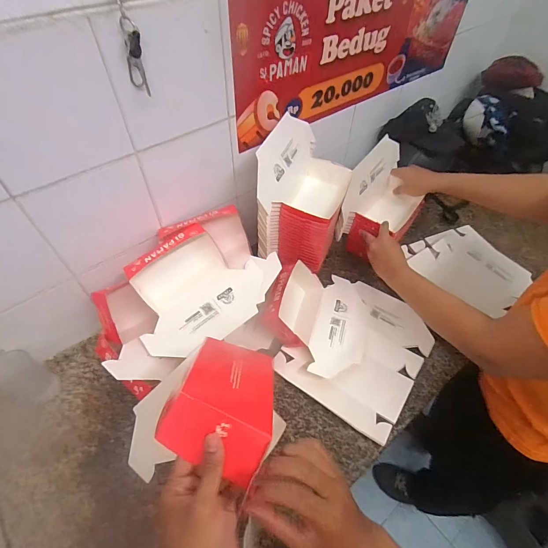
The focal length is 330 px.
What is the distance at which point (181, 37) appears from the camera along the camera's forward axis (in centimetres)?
51.8

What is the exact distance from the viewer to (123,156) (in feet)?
1.92

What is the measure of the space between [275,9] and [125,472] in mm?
903

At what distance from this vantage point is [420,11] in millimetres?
827

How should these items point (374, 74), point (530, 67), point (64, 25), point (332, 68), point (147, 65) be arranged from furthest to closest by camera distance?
point (530, 67), point (374, 74), point (332, 68), point (147, 65), point (64, 25)

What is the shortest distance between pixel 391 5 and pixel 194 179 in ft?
1.97

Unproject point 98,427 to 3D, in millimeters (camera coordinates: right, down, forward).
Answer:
(-363, 318, 682)

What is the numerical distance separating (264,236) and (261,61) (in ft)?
1.13

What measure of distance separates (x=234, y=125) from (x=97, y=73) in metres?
0.27

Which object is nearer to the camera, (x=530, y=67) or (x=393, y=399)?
(x=393, y=399)

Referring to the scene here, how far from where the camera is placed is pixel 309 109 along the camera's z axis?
79.2 cm

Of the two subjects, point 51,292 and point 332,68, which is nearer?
point 51,292

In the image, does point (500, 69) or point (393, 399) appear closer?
point (393, 399)

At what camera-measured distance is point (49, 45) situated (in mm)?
433

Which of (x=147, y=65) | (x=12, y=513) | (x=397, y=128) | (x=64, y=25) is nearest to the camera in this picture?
(x=64, y=25)

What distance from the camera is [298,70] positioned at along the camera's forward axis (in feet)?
2.31

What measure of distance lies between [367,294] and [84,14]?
2.541 feet

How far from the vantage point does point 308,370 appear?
73.1 centimetres

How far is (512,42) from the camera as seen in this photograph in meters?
1.14

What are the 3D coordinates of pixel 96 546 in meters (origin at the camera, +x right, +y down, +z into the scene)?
(-0.310, 0.475, 0.575)

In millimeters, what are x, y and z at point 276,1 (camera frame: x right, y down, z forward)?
(4, -478, 578)

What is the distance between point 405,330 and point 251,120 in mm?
603

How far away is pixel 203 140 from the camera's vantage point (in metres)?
0.66
